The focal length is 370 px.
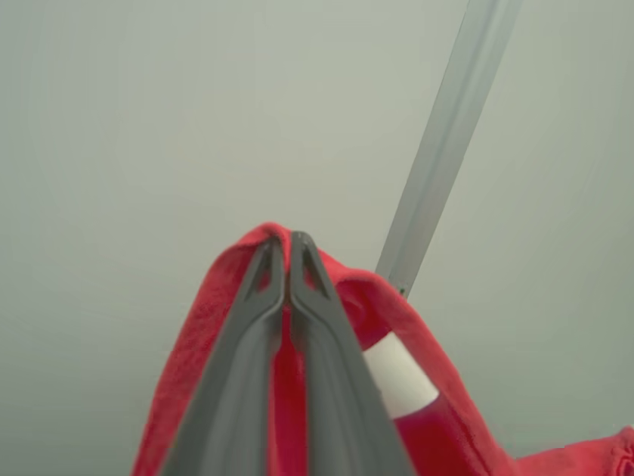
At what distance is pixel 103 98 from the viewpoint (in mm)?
358

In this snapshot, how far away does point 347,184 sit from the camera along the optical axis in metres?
0.496

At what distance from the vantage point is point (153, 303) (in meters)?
0.460

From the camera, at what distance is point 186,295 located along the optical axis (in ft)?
1.545

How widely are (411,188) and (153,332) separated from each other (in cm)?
40.5

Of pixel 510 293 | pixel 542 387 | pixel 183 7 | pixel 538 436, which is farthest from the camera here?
pixel 538 436

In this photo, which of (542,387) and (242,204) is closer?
(242,204)

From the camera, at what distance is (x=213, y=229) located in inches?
17.83

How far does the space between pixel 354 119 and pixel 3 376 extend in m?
0.553

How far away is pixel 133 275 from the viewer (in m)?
0.437

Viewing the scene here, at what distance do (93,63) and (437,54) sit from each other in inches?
15.93

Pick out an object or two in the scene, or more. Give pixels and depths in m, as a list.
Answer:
- slanted grey metal post (444, 131): 0.519 m
- plain pale grey wall (17, 154): 0.345 m

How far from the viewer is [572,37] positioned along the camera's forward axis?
0.529 metres

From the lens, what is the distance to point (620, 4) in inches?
21.05

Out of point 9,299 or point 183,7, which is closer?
point 183,7

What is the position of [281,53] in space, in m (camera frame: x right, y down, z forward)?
(-0.040, -0.209, 0.407)

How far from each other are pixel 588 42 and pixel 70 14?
0.662 m

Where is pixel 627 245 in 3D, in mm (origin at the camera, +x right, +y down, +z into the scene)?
(581, 14, 743)
